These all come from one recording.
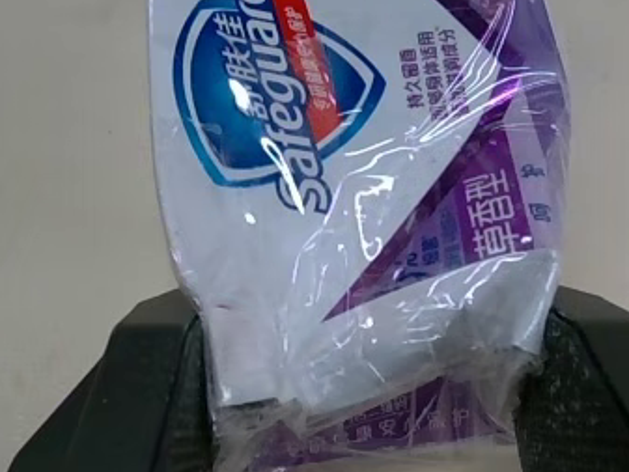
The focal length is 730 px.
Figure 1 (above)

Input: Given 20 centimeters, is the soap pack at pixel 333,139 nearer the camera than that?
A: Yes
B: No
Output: A: Yes
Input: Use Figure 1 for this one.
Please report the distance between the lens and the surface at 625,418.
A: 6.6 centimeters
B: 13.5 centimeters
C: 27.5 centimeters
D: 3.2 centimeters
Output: A: 6.6 centimeters
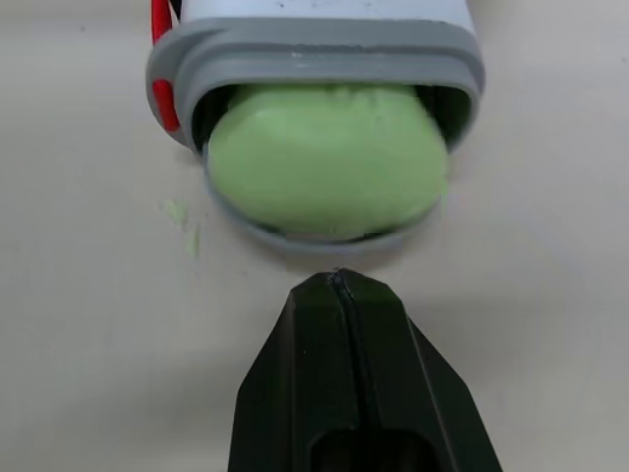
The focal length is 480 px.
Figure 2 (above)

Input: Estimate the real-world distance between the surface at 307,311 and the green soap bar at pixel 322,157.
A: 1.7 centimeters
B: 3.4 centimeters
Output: B: 3.4 centimeters
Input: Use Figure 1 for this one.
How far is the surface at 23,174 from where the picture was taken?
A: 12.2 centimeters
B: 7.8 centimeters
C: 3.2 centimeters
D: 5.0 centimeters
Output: A: 12.2 centimeters
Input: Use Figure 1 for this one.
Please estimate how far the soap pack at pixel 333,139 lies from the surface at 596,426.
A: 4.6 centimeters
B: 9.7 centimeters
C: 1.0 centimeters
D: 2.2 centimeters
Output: A: 4.6 centimeters
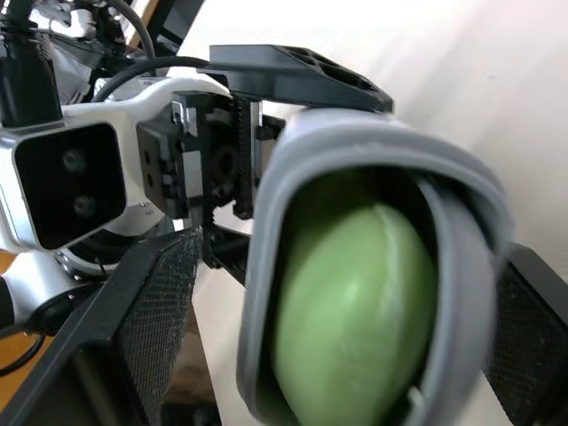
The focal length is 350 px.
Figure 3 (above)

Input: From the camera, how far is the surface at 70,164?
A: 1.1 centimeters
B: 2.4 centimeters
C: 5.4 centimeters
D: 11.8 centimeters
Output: D: 11.8 centimeters
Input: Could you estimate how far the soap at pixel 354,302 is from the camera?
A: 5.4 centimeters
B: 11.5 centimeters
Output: A: 5.4 centimeters
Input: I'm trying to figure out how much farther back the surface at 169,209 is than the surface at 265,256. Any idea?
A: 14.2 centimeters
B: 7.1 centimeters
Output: B: 7.1 centimeters
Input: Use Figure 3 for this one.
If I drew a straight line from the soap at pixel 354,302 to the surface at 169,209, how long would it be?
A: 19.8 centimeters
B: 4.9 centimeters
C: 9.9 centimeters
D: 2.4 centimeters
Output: C: 9.9 centimeters
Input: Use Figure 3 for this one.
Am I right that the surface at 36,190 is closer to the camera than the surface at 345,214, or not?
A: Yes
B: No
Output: B: No
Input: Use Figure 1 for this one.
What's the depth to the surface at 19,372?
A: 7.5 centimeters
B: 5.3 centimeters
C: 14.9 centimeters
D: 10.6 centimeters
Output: D: 10.6 centimeters
